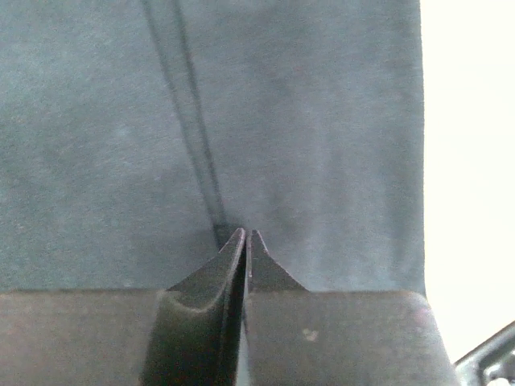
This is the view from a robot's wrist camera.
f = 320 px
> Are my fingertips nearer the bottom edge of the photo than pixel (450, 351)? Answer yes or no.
no
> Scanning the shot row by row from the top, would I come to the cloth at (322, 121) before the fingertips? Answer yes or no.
yes
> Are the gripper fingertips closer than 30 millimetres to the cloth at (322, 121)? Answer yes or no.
no
